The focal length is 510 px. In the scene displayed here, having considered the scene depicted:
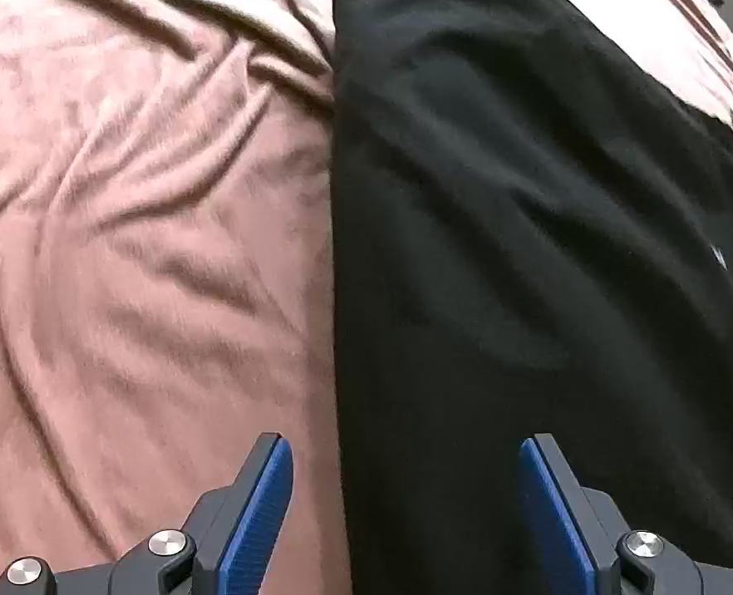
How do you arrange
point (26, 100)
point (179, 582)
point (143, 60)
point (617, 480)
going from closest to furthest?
1. point (179, 582)
2. point (617, 480)
3. point (26, 100)
4. point (143, 60)

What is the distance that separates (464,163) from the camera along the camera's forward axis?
0.535 ft

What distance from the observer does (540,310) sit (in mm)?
152

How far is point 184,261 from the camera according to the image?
16.7 cm

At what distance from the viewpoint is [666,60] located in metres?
0.396

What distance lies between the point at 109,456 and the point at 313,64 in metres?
0.183

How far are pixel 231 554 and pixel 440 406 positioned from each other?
78mm

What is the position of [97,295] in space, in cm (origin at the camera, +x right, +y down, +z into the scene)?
(-8.8, -0.1, 15.1)

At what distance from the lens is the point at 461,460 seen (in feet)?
0.445

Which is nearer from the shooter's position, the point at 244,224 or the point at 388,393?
the point at 388,393

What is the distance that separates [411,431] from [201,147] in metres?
0.130

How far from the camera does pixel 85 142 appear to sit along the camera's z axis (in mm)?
168

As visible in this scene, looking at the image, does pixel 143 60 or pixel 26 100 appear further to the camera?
pixel 143 60

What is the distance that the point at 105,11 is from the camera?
19.5cm

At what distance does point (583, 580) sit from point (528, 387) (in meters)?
0.079

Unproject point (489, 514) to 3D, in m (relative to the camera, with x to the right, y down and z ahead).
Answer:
(0.034, 0.061, 0.131)

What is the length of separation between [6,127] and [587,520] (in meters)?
0.226

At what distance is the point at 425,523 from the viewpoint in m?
0.129

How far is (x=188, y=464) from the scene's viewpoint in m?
0.144

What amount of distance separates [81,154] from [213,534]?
151 millimetres

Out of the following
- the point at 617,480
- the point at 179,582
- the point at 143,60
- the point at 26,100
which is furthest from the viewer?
the point at 143,60

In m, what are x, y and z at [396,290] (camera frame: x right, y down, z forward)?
(0.009, -0.002, 0.149)

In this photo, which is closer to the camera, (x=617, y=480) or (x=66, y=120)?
(x=617, y=480)
